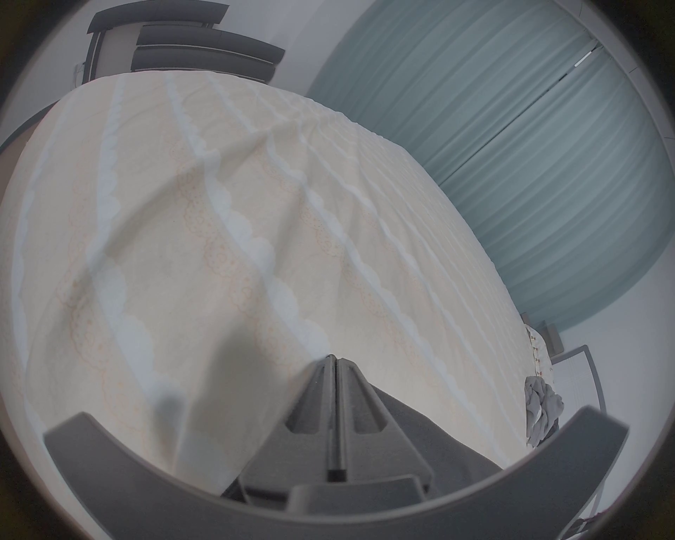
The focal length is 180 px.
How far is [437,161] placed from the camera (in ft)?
3.670

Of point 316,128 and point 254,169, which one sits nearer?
point 254,169

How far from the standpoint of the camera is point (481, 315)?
287 mm

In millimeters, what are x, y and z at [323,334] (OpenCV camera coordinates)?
(-7, 36, 100)

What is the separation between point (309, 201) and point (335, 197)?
0.124 ft

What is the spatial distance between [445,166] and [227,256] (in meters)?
1.521

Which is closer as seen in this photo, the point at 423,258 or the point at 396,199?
the point at 423,258

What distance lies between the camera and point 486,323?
285mm

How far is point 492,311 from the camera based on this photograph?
14.41 inches

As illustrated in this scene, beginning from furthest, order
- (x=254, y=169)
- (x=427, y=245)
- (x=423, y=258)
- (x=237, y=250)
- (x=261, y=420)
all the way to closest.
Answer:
(x=427, y=245) > (x=423, y=258) > (x=254, y=169) > (x=237, y=250) > (x=261, y=420)

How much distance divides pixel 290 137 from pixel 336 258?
0.176 metres

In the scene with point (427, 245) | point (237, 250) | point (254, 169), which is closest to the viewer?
point (237, 250)

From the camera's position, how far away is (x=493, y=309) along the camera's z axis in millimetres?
379

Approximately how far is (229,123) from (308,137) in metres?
0.114

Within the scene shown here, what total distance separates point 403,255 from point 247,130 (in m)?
0.219

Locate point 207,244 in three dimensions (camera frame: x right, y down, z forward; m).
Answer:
(-0.068, -0.013, 0.084)

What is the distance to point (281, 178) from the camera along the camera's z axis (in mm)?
143

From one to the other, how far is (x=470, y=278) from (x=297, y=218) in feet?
1.286

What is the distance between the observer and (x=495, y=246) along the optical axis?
3.581 ft

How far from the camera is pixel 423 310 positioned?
0.172m

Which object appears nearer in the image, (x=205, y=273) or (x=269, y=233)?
(x=205, y=273)

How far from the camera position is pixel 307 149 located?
0.199m

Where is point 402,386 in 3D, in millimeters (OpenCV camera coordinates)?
(46, 82, 111)
